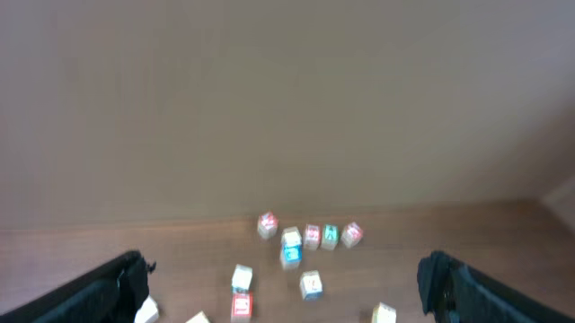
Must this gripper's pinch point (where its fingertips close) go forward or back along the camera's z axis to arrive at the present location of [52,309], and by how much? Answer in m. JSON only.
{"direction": "back", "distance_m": 0.036}

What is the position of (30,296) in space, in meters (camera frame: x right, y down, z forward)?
(-0.386, 0.201, 0.432)

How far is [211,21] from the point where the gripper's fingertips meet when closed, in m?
0.31

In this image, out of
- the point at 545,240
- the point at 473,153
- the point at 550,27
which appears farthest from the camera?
the point at 545,240

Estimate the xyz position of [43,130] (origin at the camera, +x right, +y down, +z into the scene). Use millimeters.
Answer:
(-318, -41, 374)

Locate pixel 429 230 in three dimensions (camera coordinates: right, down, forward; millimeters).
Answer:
(336, 162, 694)

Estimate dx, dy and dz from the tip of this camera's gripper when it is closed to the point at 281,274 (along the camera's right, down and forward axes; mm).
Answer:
(-12, 174, 443)

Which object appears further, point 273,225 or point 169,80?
point 273,225

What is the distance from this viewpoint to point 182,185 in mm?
505

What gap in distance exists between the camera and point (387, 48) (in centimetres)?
39.9

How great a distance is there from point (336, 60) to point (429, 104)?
0.680 feet

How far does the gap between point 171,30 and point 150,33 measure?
23mm

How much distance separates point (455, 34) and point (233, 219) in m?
0.50

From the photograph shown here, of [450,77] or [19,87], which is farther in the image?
[450,77]

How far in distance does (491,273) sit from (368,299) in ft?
1.05

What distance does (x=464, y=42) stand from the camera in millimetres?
421

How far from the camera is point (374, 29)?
14.75 inches

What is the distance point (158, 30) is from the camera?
319 mm

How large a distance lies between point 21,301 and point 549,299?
0.98 m

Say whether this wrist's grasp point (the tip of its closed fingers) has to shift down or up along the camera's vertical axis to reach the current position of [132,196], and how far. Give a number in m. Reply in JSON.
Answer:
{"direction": "down", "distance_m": 0.026}

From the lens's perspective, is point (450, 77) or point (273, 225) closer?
point (450, 77)

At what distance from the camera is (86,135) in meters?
0.40

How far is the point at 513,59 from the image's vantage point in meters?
0.47

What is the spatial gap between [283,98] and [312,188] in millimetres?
234

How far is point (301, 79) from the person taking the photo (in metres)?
0.41

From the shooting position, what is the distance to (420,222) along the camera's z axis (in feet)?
2.31

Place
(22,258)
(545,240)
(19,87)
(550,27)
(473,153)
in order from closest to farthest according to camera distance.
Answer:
(19,87) < (550,27) < (22,258) < (473,153) < (545,240)
